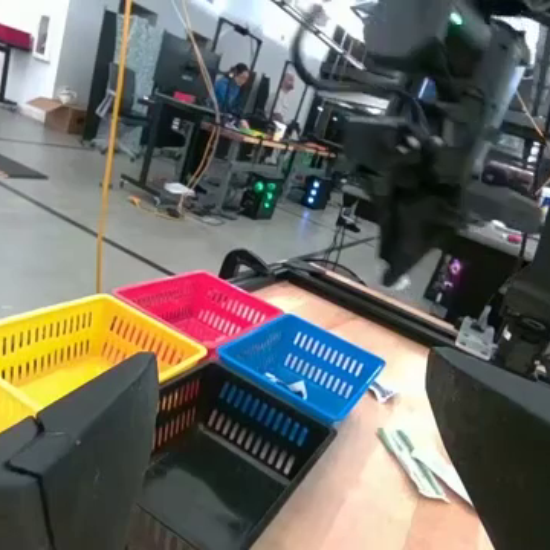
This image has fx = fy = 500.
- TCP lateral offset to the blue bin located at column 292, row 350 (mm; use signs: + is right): +39
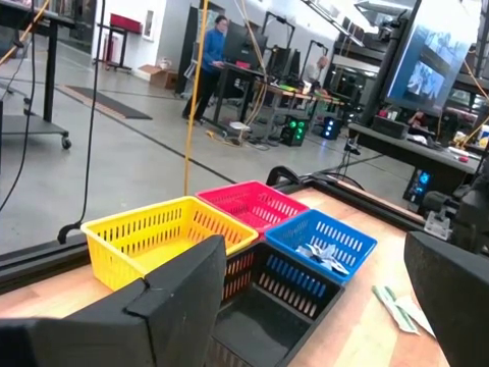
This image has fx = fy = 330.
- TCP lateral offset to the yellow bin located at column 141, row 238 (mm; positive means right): -167
